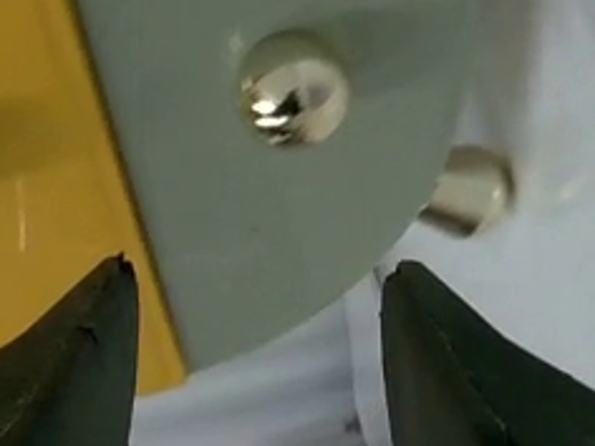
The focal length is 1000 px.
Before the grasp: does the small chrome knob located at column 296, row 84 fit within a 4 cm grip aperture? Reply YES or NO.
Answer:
YES
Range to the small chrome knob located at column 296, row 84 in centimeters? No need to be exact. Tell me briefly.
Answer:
The depth is 19 cm.
